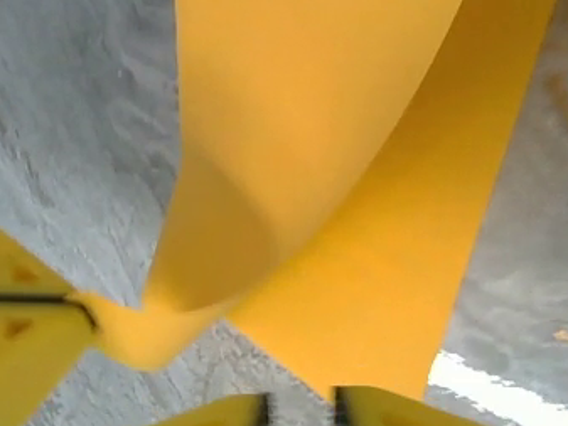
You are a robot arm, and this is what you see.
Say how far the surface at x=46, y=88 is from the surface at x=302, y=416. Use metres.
0.173
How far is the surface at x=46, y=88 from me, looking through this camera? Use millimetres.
271
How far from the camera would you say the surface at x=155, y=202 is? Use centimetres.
22.3
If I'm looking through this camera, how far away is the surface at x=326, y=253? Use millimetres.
171
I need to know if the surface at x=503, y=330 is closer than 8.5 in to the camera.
Yes.
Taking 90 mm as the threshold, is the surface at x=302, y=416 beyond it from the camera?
Yes.
